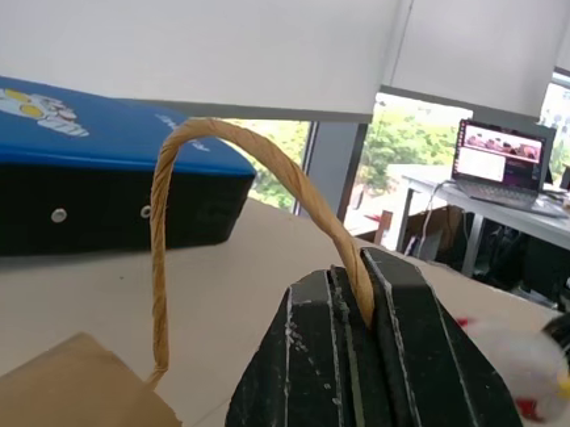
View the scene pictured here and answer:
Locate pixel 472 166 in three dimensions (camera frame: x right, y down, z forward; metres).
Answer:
(0.569, -0.143, 1.578)

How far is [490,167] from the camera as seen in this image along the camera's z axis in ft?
5.192

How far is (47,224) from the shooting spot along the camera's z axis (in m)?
0.450

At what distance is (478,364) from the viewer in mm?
63

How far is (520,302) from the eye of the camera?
0.658 meters

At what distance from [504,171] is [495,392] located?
166.5cm

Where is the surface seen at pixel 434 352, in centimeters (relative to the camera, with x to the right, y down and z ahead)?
(1.8, 1.7, 6.3)

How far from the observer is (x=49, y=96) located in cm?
52.3

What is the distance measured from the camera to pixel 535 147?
5.203ft

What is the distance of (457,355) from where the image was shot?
63 millimetres

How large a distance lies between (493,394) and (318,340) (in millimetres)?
22

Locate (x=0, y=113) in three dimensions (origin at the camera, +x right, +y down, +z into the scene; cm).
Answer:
(-23.7, -8.3, 44.5)

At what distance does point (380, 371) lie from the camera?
0.065m

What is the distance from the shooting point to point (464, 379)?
0.061 metres
